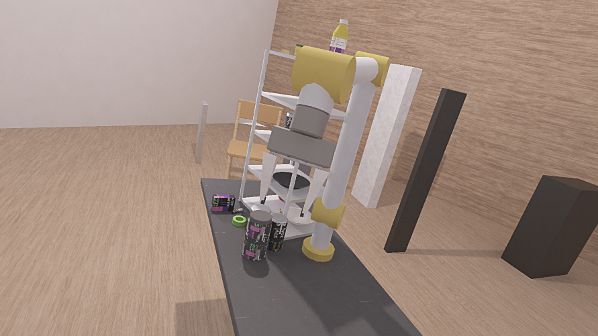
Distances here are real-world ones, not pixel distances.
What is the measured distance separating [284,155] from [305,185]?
2.203 ft

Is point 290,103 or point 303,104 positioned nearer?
point 303,104

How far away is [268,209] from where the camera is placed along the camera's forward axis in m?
1.16

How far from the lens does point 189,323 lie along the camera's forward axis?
1.55m

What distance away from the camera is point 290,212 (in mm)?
1362

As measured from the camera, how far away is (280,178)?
1.29m

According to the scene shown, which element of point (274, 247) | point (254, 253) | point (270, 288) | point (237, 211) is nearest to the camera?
point (270, 288)

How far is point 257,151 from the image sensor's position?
2.83 m

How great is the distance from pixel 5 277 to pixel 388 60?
6.609 feet

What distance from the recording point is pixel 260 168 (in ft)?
4.46

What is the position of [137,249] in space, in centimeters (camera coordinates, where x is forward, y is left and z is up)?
(196.5, 100.2, -50.5)

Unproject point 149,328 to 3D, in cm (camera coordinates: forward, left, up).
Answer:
(147.3, 69.8, -74.8)

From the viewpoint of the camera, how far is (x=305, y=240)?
1158mm

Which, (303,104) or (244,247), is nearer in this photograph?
(303,104)

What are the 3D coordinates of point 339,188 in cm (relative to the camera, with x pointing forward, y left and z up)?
(104.7, -13.5, -6.9)

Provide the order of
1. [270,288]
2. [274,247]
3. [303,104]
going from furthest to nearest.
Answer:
1. [274,247]
2. [270,288]
3. [303,104]

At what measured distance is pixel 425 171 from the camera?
2.38 m

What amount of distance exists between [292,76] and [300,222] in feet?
2.73

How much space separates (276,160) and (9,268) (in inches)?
72.16

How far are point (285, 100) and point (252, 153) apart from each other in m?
1.63

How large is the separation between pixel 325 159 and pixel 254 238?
20.41 inches

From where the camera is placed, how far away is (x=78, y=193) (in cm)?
240.2
